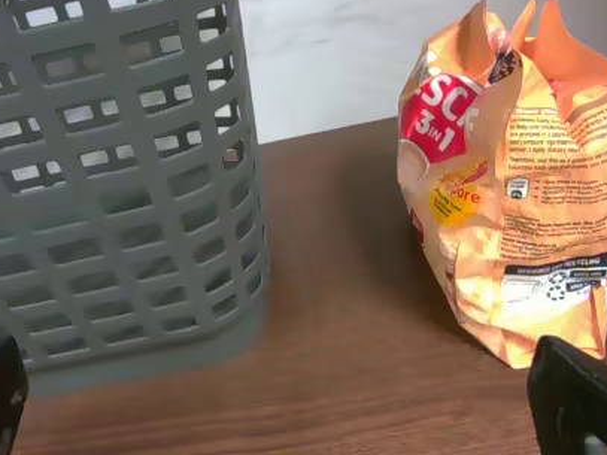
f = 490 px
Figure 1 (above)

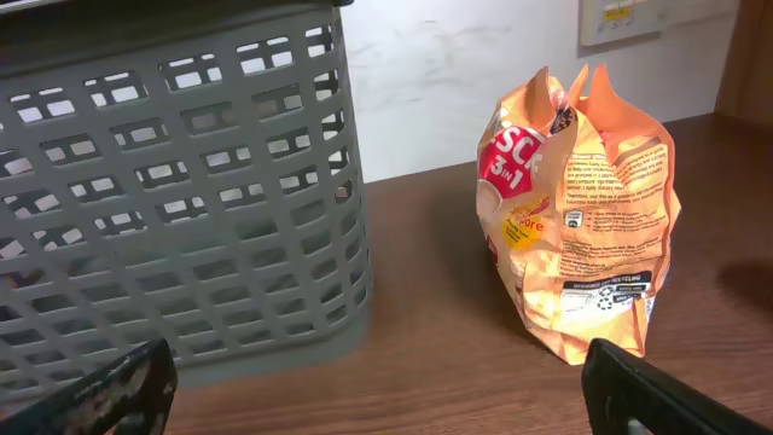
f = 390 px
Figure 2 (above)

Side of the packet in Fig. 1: right.
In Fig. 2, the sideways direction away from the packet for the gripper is left.
